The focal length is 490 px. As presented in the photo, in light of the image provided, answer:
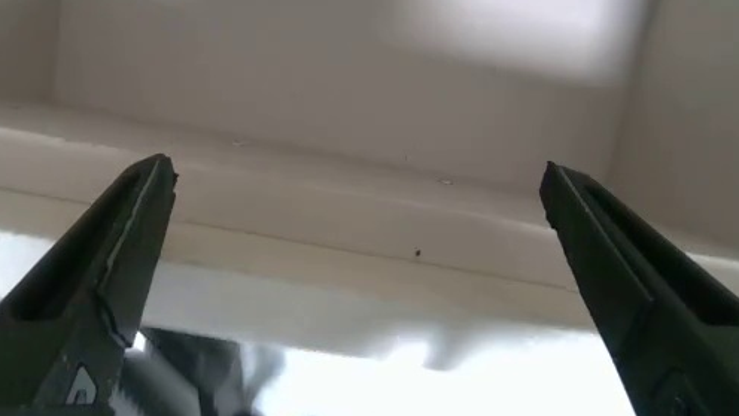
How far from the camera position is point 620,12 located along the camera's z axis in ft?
0.94

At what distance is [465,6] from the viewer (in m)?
0.28

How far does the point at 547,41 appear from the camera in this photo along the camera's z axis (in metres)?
0.29

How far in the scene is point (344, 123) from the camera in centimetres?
27.7

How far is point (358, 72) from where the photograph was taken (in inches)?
10.93

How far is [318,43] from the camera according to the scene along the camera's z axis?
0.27 metres

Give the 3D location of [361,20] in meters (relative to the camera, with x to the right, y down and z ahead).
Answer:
(-0.005, -0.107, 0.272)

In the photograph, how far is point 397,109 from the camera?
0.934 ft

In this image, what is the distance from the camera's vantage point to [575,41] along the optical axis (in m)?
0.29

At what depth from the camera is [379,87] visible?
0.922 ft
